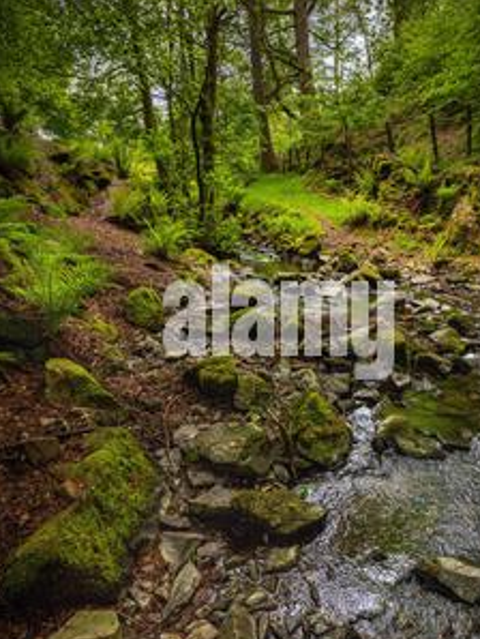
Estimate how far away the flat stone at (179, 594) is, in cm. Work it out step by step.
Edge pixels: (196, 565), (163, 621)
Actual size ≈ 32.4 cm
Size in pixels = √((196 - 163)² + (621 - 565)²) = 65 px
Focal length ≈ 470 px
Distance = focal length × actual size / size in pixels = 470 × 32.4 / 65 = 234.3 cm
